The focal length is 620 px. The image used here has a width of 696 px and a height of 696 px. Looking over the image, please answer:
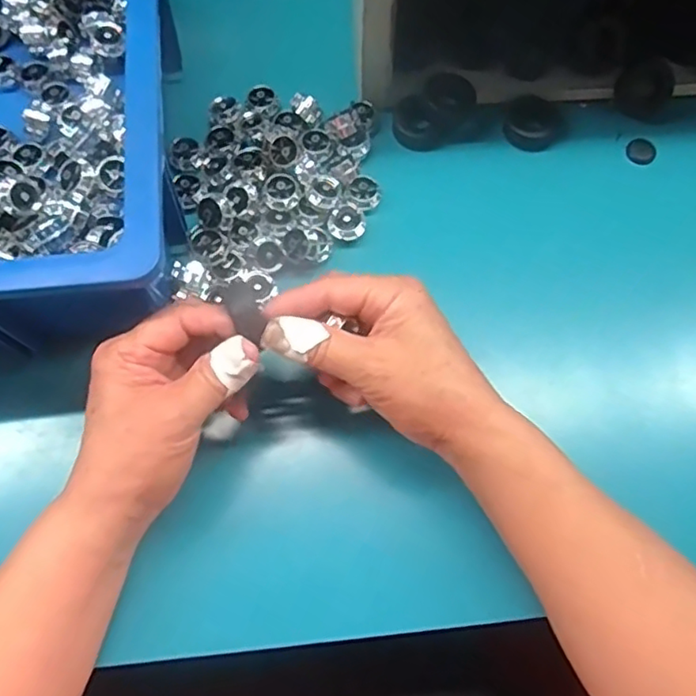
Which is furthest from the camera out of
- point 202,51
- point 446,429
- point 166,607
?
point 202,51

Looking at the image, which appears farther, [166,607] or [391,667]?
[391,667]

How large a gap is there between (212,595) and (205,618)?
12 millimetres

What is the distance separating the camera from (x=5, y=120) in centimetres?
44.5

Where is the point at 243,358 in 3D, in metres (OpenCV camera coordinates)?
(-0.051, 0.005, 0.302)

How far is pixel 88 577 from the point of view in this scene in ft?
0.988

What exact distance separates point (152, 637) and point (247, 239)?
0.247 meters

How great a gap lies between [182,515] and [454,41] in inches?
15.61

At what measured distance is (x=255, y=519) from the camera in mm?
368

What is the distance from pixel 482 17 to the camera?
47.3 cm

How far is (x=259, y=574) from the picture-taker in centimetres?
35.6

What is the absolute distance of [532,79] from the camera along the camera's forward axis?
473 mm

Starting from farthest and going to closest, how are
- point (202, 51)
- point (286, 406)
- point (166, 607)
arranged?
point (202, 51), point (286, 406), point (166, 607)

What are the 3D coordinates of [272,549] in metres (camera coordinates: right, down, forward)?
(-0.044, 0.118, 0.362)

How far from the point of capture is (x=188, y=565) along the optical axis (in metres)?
0.354

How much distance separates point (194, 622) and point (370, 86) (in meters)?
0.372

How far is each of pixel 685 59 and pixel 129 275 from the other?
1.436 feet

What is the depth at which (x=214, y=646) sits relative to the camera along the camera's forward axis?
0.337m

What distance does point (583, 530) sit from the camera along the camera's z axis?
0.290 m

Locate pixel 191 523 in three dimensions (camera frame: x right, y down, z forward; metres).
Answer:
(-0.092, 0.103, 0.362)

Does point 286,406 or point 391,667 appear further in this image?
point 391,667

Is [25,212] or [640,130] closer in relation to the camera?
[25,212]

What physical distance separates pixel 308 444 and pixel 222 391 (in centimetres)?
9.0
